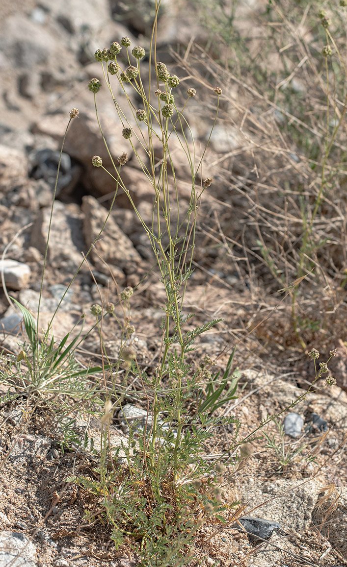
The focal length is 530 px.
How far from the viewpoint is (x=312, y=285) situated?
9.42 ft

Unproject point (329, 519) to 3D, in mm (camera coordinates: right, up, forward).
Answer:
(546, -827, 1899)

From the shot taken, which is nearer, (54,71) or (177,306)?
(177,306)

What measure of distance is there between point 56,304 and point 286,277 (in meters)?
1.18

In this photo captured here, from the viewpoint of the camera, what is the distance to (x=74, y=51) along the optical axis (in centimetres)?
475

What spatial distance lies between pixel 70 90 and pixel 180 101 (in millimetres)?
1113

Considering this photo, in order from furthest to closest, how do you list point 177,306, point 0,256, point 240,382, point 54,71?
point 54,71, point 0,256, point 240,382, point 177,306

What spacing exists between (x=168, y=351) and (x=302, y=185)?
4.69 ft

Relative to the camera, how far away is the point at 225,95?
2.66 meters

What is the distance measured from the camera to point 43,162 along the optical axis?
3.51 m

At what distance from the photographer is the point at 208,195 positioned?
9.45 ft

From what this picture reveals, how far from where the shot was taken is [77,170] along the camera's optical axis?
140 inches

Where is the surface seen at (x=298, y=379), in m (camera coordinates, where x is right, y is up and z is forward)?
(0.59, -0.45, 2.51)

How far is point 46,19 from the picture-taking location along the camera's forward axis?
15.6 feet

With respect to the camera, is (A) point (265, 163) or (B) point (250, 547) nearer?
(B) point (250, 547)

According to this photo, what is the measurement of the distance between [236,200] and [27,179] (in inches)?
54.0

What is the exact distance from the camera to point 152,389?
202cm

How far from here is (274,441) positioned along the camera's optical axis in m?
2.11

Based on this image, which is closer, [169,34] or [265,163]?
[265,163]

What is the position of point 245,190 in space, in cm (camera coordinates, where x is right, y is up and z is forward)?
(45, 59, 335)

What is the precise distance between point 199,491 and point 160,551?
249 millimetres

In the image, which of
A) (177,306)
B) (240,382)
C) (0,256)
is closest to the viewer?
(177,306)

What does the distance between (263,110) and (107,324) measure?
64.8 inches
